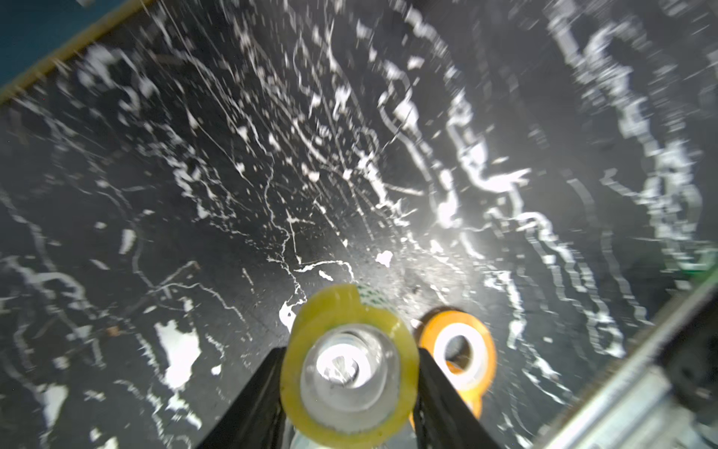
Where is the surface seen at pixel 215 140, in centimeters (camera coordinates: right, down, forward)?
(-8.9, -4.8, 16.4)

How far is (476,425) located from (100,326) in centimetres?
20.9

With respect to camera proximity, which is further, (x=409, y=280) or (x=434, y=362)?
(x=409, y=280)

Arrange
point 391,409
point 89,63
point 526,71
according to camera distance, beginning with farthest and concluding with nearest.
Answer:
point 526,71 → point 89,63 → point 391,409

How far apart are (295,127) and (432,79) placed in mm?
105

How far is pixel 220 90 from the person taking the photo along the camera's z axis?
0.164m

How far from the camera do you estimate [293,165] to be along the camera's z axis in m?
0.171

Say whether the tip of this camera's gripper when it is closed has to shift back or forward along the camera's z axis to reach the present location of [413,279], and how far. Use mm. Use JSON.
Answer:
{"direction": "forward", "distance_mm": 88}

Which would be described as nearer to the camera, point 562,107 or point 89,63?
point 89,63

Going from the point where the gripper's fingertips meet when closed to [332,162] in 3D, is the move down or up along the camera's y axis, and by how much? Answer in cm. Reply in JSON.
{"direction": "up", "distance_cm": 8.7}

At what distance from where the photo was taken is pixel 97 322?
155 mm

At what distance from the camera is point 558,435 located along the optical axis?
0.202 metres

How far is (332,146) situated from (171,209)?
111 mm

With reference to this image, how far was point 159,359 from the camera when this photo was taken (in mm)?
160

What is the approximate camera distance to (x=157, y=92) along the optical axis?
6.27 inches

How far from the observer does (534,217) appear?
198mm

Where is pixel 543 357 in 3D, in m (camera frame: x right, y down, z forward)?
(0.154, 0.103, 0.200)

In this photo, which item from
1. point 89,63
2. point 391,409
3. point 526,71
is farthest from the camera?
point 526,71

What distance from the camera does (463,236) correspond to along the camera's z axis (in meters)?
0.189

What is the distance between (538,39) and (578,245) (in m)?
0.157

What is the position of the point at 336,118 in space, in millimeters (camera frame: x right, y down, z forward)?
(-10, -66, 175)

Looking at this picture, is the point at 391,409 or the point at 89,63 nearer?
the point at 391,409

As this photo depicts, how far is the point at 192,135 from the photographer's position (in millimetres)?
162

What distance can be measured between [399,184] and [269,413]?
0.484 ft

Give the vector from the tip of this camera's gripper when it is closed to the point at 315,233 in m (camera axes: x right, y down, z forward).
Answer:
(-0.025, -0.041, 0.078)

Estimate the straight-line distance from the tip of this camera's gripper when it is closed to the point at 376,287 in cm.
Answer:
8.7

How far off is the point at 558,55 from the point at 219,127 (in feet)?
0.862
